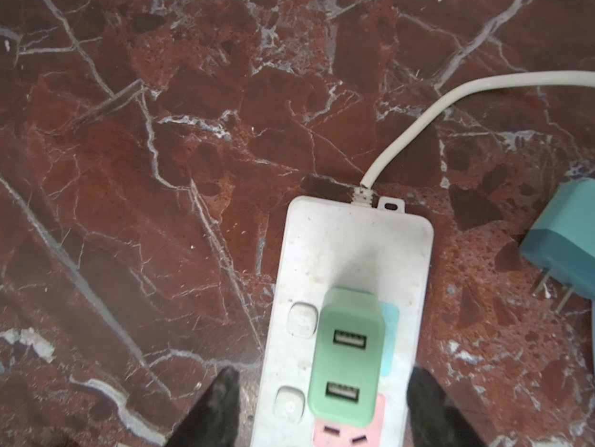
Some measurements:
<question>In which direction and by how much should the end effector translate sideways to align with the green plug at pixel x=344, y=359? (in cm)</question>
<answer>Right: 1.1 centimeters</answer>
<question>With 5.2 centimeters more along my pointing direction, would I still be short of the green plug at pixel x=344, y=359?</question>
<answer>Nope</answer>
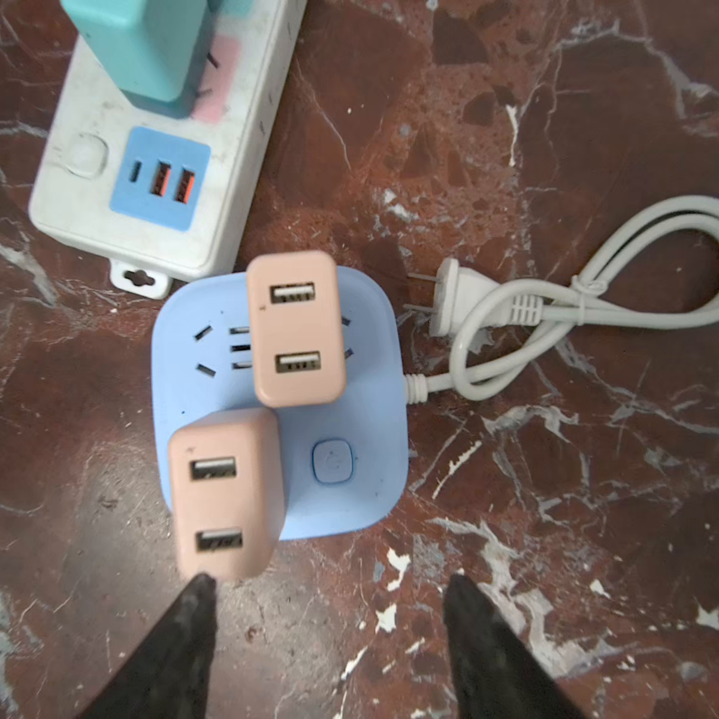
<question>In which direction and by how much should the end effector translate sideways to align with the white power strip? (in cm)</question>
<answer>Left: 6.7 centimeters</answer>
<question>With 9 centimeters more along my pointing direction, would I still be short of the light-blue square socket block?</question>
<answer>Nope</answer>
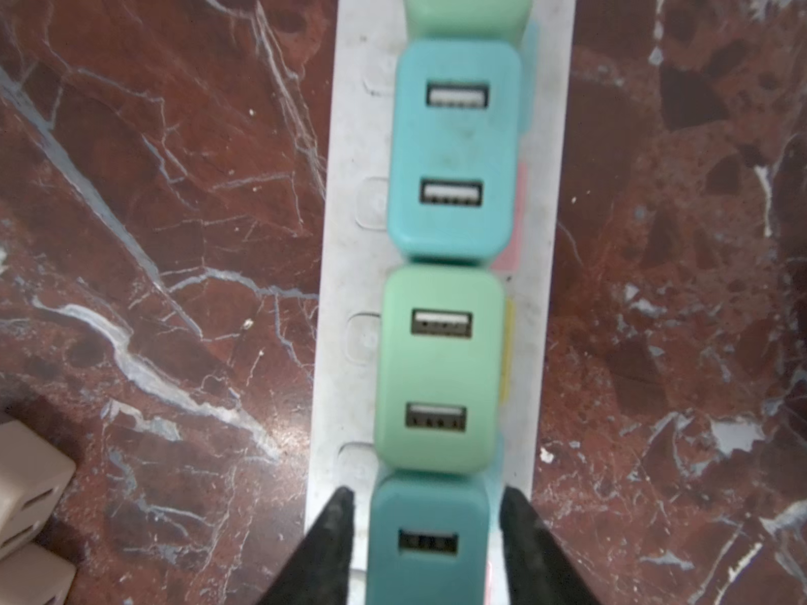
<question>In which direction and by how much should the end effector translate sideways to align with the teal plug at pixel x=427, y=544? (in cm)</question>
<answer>Right: 0.2 centimeters</answer>
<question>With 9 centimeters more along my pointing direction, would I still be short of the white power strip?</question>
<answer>Nope</answer>
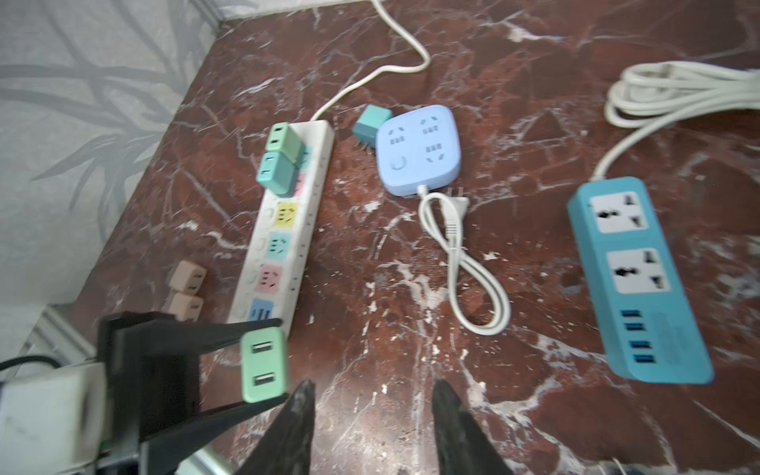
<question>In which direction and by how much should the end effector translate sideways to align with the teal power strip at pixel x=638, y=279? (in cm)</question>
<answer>Right: 22.2 centimeters</answer>
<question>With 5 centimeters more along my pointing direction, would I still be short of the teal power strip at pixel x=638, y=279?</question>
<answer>Yep</answer>
